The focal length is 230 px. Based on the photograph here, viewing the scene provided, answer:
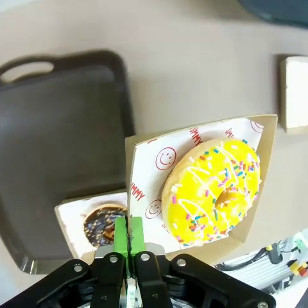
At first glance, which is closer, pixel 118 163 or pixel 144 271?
pixel 144 271

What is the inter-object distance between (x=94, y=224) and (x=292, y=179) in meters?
0.45

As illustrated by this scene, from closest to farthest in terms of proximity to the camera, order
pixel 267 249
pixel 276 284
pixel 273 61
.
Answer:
pixel 273 61
pixel 267 249
pixel 276 284

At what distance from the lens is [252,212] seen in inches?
8.39

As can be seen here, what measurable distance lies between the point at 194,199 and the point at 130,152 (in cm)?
5.1

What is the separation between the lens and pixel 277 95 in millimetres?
395

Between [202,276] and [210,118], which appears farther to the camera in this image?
[210,118]

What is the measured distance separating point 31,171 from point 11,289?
36.3cm

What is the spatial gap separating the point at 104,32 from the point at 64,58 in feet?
0.23

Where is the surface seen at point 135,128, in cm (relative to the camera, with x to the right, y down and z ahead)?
(-2.8, -3.8, 35.0)

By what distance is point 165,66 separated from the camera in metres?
0.34

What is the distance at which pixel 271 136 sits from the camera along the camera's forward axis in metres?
0.18

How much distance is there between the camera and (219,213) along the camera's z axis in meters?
0.16

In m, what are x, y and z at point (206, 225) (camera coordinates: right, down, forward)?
(0.037, 0.050, 0.155)

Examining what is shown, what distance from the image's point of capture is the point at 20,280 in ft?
1.40

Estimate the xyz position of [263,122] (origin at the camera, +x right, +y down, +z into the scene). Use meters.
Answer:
(0.091, -0.026, 0.178)

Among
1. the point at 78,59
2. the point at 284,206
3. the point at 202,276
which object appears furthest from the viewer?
the point at 284,206

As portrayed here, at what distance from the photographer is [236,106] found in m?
0.39

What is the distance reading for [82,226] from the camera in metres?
0.37

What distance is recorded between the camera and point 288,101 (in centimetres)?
40.2

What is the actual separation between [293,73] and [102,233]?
1.524 feet

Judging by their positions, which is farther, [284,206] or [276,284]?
[276,284]

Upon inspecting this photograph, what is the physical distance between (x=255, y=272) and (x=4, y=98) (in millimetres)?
1016
